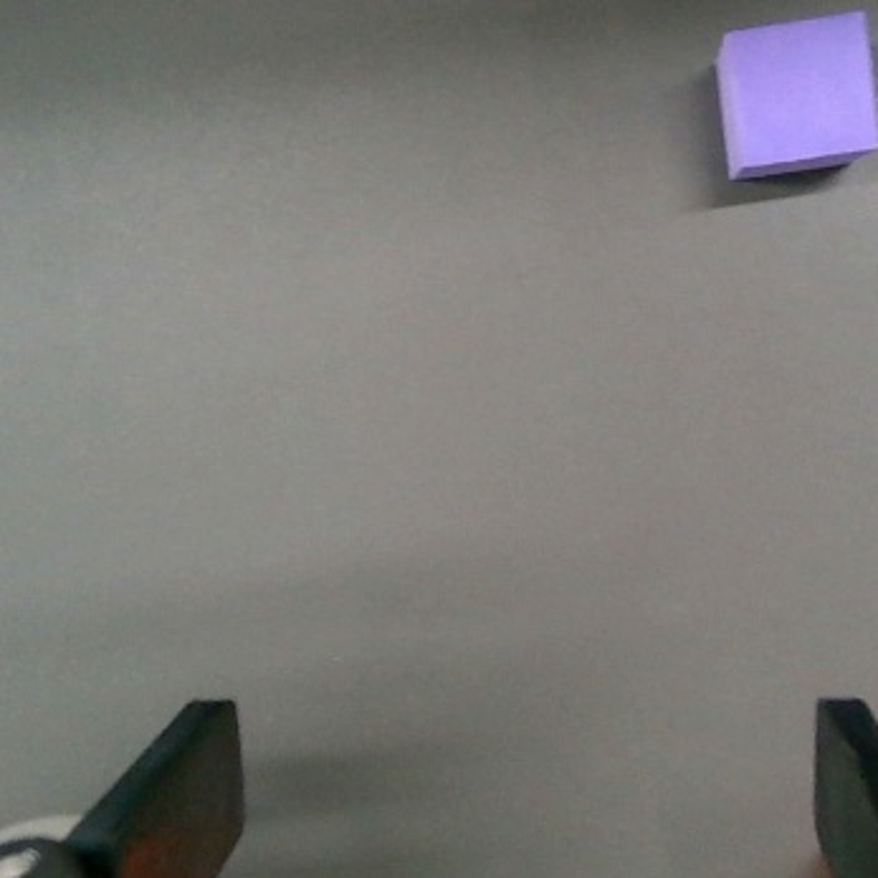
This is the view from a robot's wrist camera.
> Does the purple block measure less than 4 inches from side to side?
A) Yes B) No
A
